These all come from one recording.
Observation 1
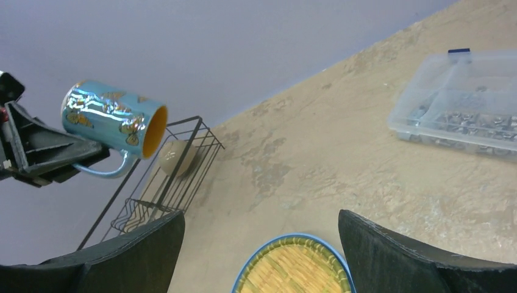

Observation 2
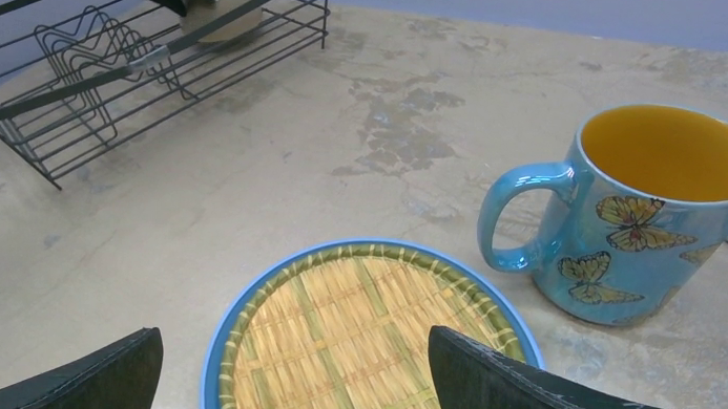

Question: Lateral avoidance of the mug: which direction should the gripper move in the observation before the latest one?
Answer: Right.

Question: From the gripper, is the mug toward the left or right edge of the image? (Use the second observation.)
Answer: Right.

